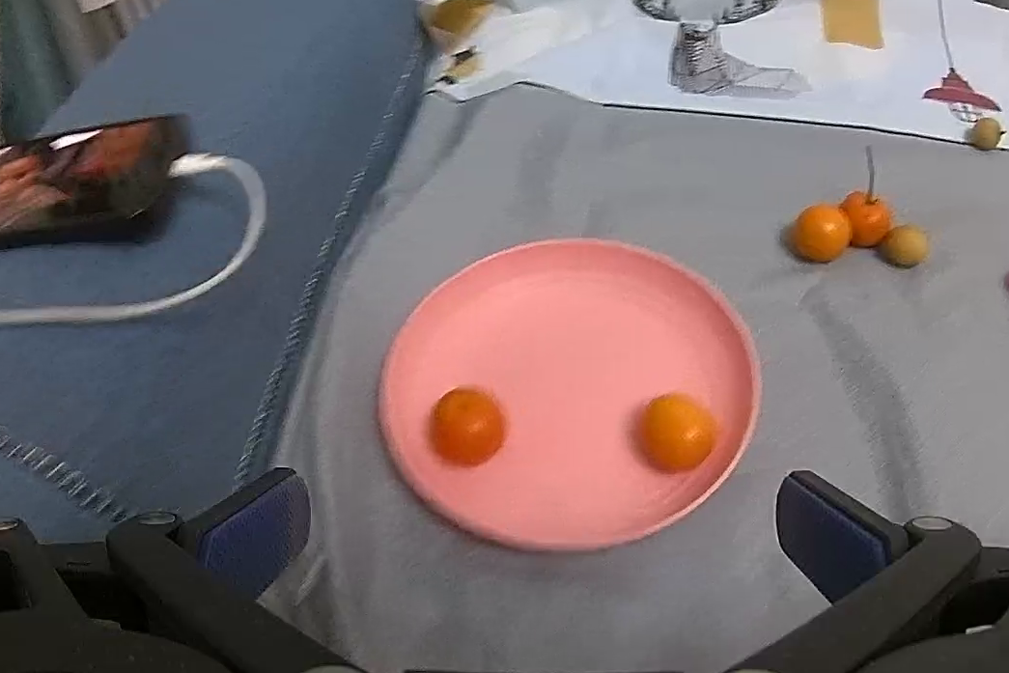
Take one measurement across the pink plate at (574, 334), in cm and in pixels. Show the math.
Real span ≈ 20.2 cm
Opposite edges: (380, 394), (759, 394)
Apparent span = 759 − 380 = 379 px
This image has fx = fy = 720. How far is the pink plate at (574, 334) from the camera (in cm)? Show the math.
Distance = focal length × real span / apparent span = 720 × 20.2 / 379 = 38.4 cm
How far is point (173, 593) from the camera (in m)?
0.072
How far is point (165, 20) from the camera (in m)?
0.432
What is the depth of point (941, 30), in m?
0.612
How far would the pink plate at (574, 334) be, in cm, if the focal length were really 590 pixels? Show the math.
Distance = focal length × real span / apparent span = 590 × 20.2 / 379 = 31.4 cm
